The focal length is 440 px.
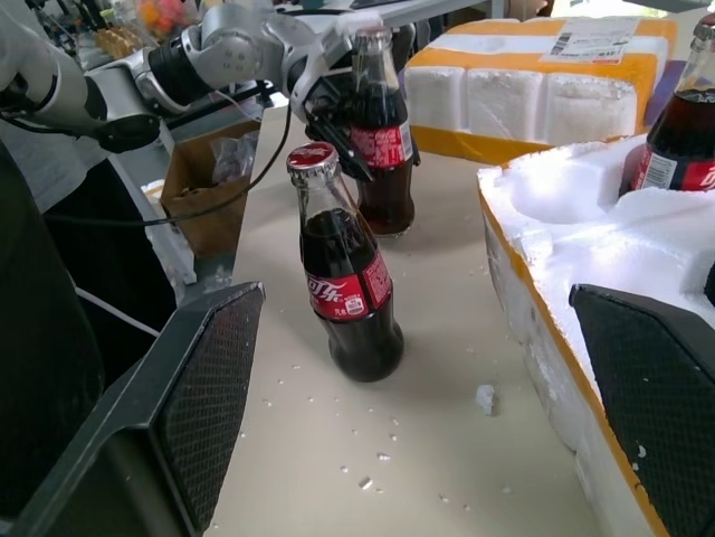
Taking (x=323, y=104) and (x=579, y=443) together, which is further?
(x=323, y=104)

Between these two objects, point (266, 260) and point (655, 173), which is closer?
point (655, 173)

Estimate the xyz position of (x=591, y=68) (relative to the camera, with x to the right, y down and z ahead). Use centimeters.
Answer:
(22.6, -18.6, 41.4)

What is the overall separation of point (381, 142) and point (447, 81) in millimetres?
158

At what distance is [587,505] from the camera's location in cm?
23.7

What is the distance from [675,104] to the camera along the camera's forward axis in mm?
258

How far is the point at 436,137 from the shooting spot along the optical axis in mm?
520

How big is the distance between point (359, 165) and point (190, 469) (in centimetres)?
33.9

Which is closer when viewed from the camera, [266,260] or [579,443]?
[579,443]

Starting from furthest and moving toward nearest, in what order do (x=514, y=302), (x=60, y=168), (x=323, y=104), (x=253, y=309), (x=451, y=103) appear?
(x=60, y=168) → (x=451, y=103) → (x=323, y=104) → (x=514, y=302) → (x=253, y=309)

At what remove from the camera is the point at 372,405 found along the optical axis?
0.314 m

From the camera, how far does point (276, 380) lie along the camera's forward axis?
346mm

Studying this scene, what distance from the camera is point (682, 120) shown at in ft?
0.843

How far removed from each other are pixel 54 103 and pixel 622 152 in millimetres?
427

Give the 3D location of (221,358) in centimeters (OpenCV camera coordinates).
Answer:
(-2.2, 1.6, 7.5)

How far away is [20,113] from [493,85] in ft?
1.371

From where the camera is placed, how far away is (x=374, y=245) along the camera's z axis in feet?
0.908

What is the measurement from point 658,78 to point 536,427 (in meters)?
0.381

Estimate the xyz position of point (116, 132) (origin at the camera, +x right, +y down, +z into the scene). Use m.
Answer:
(-0.222, -0.126, 0.413)

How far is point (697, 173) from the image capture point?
0.265m

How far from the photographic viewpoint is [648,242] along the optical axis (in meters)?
0.246

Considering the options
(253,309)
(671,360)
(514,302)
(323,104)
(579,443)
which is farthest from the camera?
(323,104)
